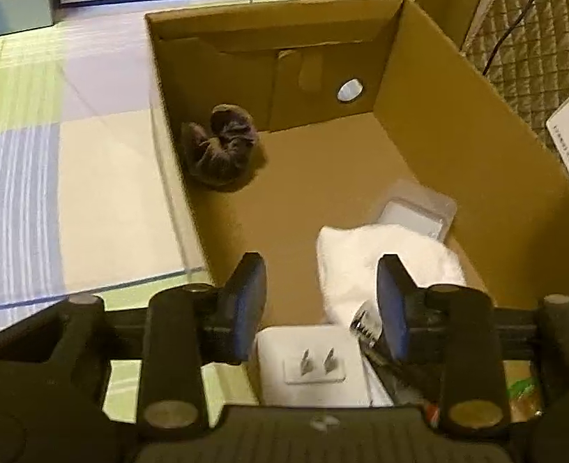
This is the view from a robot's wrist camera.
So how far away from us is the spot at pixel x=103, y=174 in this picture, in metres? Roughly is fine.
The camera is 0.40 metres from the spot at pixel x=103, y=174.
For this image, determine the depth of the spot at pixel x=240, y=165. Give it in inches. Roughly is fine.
It's 16 inches away.
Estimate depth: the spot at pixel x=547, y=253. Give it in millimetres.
Estimated at 305 millimetres.
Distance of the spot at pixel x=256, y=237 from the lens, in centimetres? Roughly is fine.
Depth: 39 centimetres.
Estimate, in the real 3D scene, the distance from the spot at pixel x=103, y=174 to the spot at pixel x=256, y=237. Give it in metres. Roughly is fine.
It's about 0.14 metres.
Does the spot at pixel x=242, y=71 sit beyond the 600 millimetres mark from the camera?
Nope.
